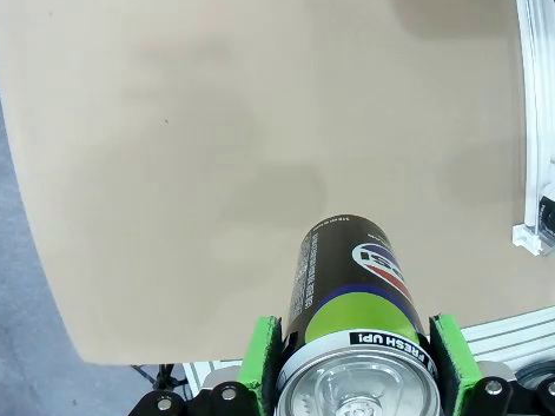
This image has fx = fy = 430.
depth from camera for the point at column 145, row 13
About 328 millimeters
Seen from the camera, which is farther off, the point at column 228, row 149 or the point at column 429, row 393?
The point at column 228, row 149
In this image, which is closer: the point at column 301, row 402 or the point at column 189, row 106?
The point at column 301, row 402
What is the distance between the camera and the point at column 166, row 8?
About 326 millimeters
